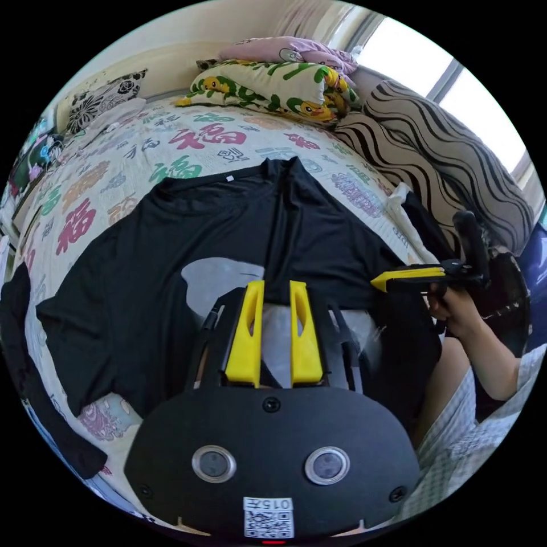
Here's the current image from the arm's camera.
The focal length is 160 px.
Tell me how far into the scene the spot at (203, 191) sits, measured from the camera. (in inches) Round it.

9 inches

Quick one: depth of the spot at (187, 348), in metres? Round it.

0.15 metres

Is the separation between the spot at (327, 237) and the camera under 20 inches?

yes

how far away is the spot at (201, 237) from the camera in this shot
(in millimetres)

202 millimetres

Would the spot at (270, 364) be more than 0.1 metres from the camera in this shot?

yes

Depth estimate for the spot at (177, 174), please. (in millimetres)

233 millimetres

